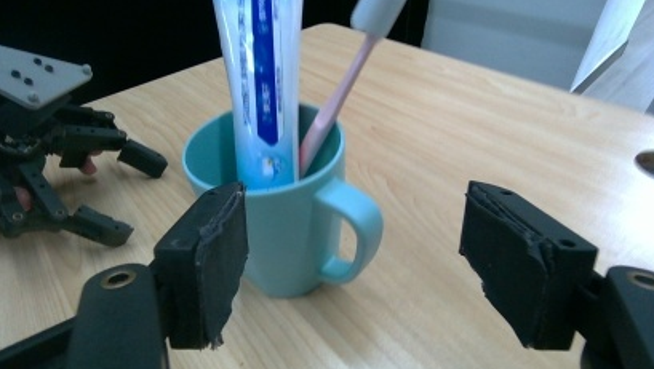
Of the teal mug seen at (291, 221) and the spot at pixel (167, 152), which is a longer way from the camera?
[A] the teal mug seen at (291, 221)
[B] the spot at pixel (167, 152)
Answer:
[B] the spot at pixel (167, 152)
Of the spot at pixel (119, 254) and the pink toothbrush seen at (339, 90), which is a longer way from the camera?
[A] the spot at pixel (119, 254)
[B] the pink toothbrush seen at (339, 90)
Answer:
[A] the spot at pixel (119, 254)
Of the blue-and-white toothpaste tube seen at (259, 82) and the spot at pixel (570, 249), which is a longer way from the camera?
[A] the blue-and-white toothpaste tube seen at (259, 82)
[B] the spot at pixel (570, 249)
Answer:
[A] the blue-and-white toothpaste tube seen at (259, 82)
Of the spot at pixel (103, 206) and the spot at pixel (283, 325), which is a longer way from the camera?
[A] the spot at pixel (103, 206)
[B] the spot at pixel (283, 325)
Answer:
[A] the spot at pixel (103, 206)
